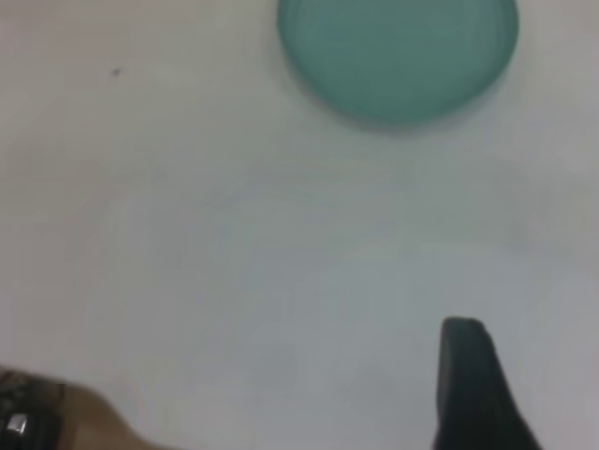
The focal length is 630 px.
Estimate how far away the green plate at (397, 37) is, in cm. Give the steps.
Actual span ≈ 19.9 cm
Edges: (281, 40), (517, 40)
Span in pixels = 517 − 281 = 236 px
Distance = focal length × actual span ÷ span in pixels = 630 × 19.9 ÷ 236 = 53.1 cm
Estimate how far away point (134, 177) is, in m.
0.509
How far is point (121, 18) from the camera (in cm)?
56.9
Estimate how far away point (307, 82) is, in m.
0.529
